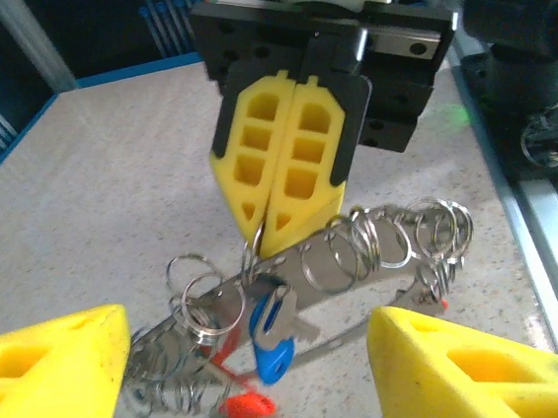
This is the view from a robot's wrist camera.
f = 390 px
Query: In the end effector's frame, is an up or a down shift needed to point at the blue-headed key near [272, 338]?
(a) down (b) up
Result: a
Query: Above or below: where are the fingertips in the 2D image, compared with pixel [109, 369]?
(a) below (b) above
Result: b
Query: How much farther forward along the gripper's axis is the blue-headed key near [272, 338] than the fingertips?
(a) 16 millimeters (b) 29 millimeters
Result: b
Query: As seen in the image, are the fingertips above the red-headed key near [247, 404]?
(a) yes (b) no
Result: a
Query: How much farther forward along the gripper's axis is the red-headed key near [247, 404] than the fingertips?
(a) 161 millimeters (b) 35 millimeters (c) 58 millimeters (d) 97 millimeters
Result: d
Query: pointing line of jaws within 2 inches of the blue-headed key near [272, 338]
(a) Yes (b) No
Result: a
